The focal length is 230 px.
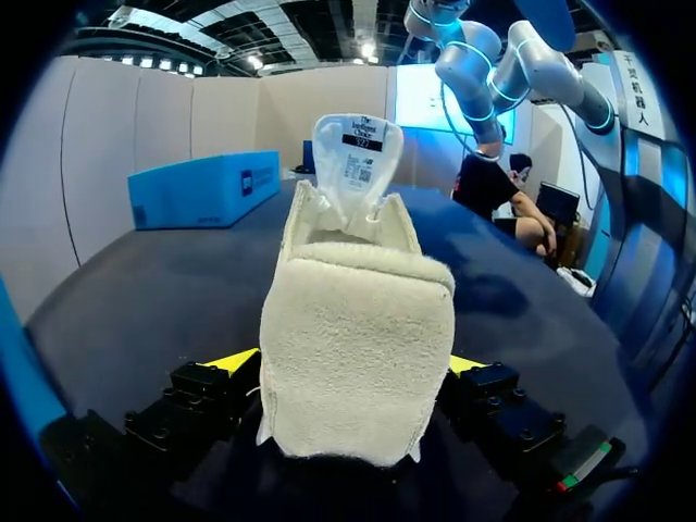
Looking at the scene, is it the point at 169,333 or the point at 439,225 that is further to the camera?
the point at 439,225

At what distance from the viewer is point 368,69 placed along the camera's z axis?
1659mm

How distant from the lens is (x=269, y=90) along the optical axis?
6.461 feet

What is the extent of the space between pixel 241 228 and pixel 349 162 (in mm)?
302

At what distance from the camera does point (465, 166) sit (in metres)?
1.12

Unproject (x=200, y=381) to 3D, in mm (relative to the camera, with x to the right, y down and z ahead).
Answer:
(-48, 38, 58)

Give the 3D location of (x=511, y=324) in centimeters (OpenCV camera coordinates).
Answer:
(18.0, 6.3, 19.7)

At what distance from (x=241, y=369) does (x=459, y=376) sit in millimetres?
85

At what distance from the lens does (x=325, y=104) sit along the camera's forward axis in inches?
76.41

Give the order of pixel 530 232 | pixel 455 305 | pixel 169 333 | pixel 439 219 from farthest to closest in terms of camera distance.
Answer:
pixel 530 232 > pixel 439 219 > pixel 455 305 > pixel 169 333

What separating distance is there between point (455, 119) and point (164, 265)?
1987 mm

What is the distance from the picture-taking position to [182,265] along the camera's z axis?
266 millimetres

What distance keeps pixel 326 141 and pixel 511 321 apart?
25.8cm

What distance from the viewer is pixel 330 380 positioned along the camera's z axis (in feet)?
0.17

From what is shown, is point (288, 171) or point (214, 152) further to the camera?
point (214, 152)

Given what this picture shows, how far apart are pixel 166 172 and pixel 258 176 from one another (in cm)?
23.6

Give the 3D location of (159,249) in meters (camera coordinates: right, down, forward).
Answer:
(-0.328, -0.030, 0.306)

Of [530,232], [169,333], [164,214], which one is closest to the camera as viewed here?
[169,333]

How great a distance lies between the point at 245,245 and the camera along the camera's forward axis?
334 millimetres

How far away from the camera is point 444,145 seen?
174.3 centimetres

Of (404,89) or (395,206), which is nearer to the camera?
(395,206)

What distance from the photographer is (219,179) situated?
0.35 metres

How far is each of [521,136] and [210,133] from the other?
3.27m
